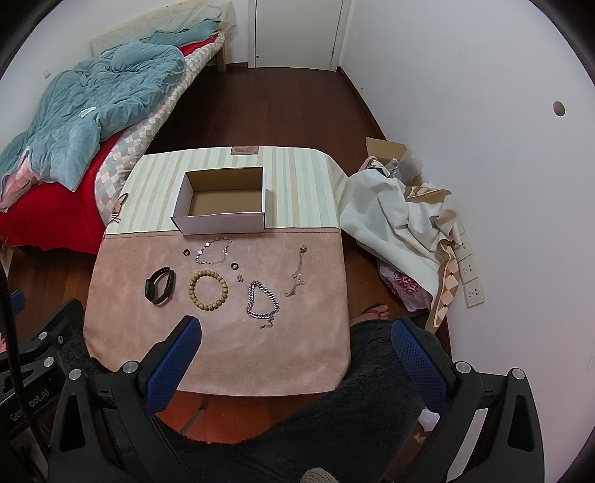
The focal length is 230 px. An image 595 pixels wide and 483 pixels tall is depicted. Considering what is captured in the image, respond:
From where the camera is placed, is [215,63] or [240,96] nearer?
[240,96]

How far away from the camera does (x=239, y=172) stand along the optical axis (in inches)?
18.11

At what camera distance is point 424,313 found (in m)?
0.812

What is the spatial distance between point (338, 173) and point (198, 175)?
1.255ft

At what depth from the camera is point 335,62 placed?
1792mm

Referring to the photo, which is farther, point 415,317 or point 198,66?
point 198,66

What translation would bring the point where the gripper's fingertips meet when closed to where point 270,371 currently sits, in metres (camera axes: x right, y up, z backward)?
(-0.045, -0.168, -0.225)

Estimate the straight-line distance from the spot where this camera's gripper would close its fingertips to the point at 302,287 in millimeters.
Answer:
298

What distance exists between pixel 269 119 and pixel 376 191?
3.126 feet

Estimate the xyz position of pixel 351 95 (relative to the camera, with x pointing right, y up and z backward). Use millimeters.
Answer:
(489, 1381, -1641)

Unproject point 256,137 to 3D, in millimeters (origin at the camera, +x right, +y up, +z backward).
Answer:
(-238, 694, -1252)

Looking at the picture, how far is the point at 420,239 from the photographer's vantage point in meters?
0.759

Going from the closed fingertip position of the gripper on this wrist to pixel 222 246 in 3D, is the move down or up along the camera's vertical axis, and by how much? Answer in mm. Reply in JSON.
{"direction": "up", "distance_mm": 48}

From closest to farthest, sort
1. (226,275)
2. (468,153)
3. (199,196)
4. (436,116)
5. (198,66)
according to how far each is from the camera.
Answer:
(226,275) < (199,196) < (468,153) < (436,116) < (198,66)

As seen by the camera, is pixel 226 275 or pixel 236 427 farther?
pixel 236 427

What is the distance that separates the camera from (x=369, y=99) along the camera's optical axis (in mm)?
1387

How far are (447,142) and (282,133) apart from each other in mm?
953

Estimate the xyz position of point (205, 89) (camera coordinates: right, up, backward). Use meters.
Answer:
(-0.803, 1.447, -1.545)

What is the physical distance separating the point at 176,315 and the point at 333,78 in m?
2.433

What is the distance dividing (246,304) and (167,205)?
1.014 ft

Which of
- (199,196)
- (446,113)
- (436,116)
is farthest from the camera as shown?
(436,116)

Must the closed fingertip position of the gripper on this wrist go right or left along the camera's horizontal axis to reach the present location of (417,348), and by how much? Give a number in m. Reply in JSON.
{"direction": "right", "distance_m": 0.050}

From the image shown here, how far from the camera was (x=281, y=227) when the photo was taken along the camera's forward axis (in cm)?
47.6

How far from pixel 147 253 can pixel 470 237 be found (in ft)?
3.241

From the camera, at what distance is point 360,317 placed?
824 mm

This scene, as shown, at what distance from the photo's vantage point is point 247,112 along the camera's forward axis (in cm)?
137.9

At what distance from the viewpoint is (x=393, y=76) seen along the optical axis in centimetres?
98.5
